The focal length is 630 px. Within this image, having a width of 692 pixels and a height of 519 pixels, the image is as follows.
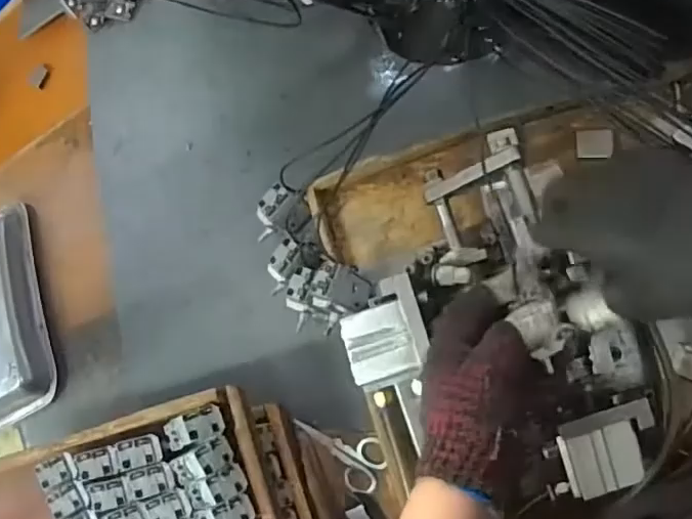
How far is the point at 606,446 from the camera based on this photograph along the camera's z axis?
1.408 feet

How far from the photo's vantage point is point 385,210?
0.586 m

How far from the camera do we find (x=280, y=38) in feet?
2.142

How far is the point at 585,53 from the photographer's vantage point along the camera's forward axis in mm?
435

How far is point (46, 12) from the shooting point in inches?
31.58
